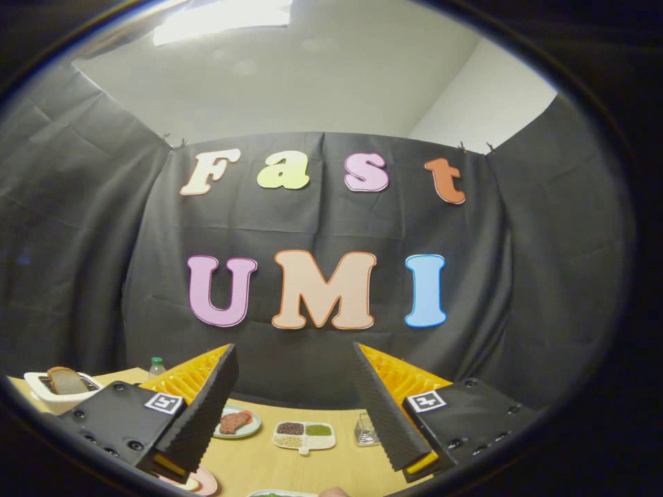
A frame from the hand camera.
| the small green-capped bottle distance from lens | 0.365 m |
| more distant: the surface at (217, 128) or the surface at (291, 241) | The surface at (217, 128) |
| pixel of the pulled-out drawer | No pulled-out drawer visible |
